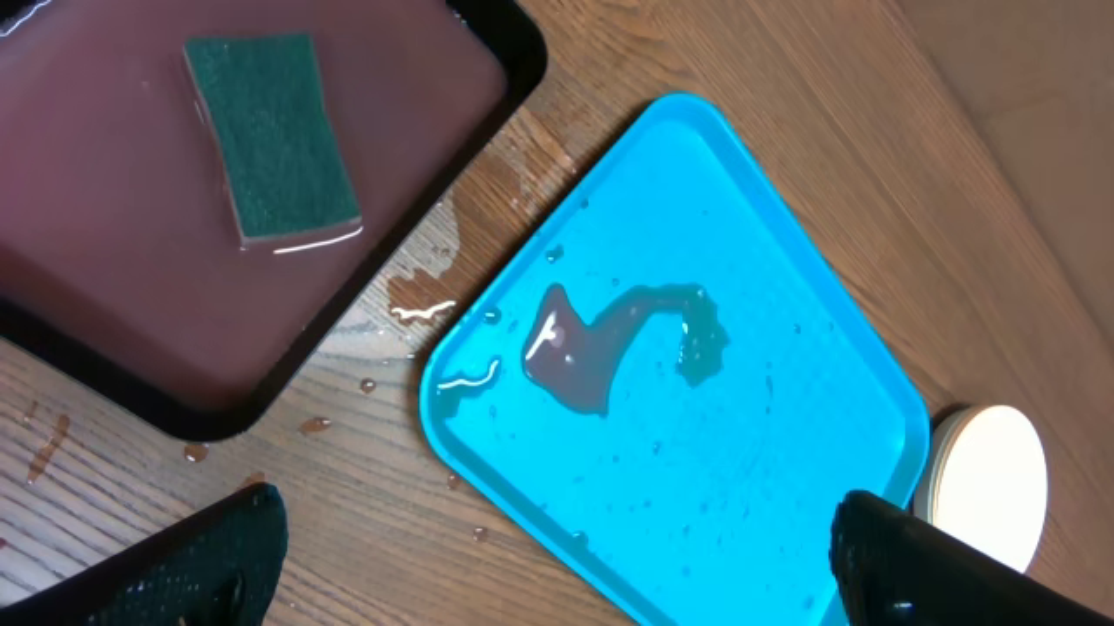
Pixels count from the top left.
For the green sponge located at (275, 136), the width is 5 cm.
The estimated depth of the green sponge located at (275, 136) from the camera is 26 cm.
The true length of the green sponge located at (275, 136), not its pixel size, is 9 cm.
